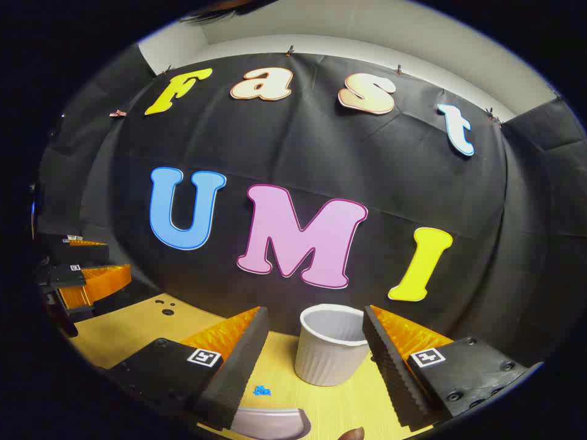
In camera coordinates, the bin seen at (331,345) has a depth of 33.1 cm.
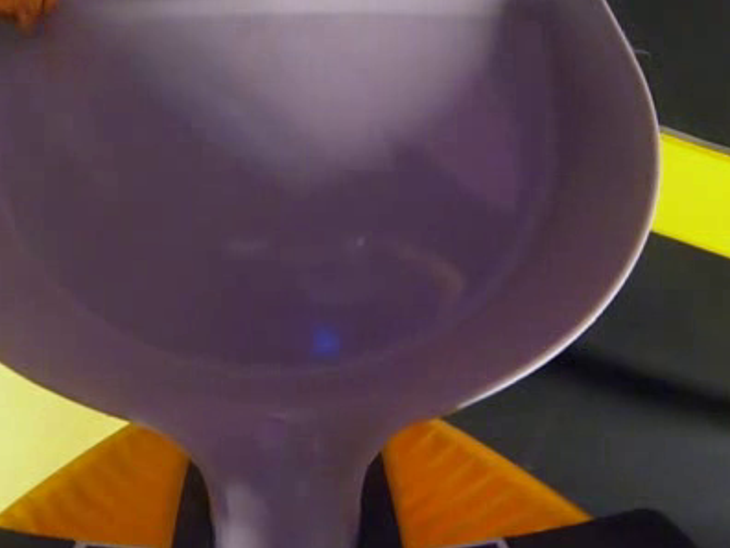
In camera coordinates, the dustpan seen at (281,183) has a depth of 16.5 cm.
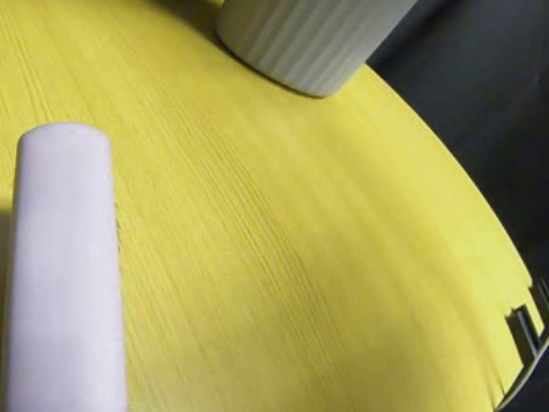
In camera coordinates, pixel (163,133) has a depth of 32.5 cm.
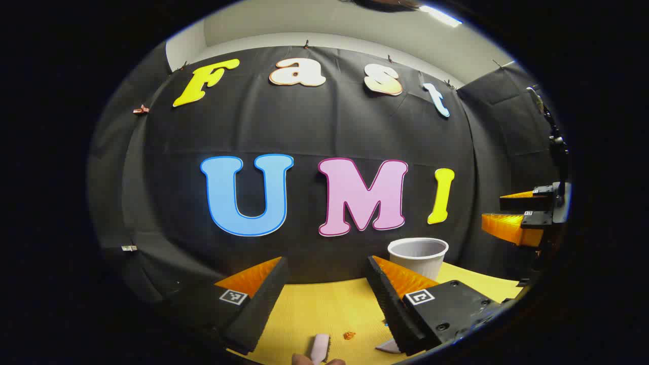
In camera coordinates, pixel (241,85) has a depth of 50.1 cm.
